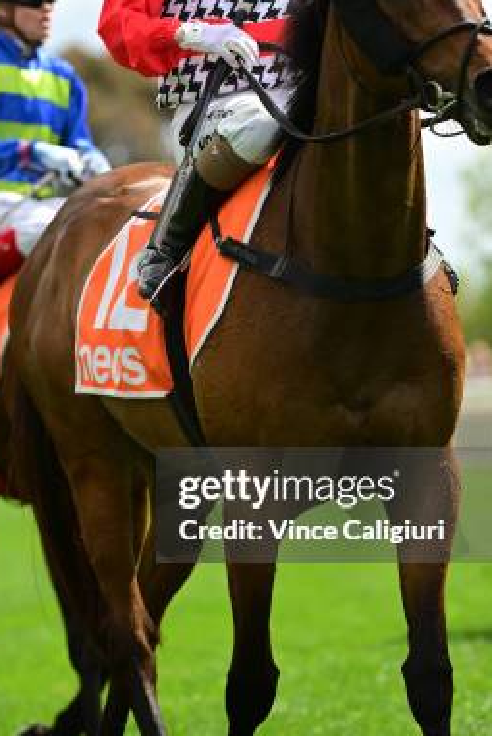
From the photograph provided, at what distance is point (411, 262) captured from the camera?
383 inches

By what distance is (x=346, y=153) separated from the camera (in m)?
9.59

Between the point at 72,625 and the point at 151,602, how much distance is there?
299cm

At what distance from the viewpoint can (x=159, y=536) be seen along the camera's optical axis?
38.7ft

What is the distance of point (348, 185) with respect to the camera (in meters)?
9.60

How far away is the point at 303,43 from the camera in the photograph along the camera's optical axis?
1002 centimetres

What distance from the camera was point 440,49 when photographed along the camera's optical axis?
28.8 ft

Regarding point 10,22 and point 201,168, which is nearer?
point 201,168

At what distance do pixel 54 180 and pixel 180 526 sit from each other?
441cm

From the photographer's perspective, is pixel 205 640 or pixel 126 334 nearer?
pixel 126 334

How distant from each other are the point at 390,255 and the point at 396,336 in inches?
8.9

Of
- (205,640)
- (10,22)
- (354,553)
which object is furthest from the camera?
(205,640)

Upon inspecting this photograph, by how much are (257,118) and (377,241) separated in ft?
2.55

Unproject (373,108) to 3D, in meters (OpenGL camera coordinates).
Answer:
(0.34, 0.69, -9.46)

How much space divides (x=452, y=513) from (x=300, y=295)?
719 millimetres

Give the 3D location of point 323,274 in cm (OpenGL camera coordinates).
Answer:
(21, 25, -965)

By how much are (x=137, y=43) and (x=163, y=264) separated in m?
0.67

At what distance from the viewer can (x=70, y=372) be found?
12.4m

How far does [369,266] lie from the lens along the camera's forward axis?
9.59m

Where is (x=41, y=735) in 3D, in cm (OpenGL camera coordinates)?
(-87, -156, -1526)

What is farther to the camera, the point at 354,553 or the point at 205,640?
the point at 205,640

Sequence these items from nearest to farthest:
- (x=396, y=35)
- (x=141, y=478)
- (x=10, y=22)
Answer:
(x=396, y=35), (x=141, y=478), (x=10, y=22)

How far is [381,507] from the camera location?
1006 centimetres
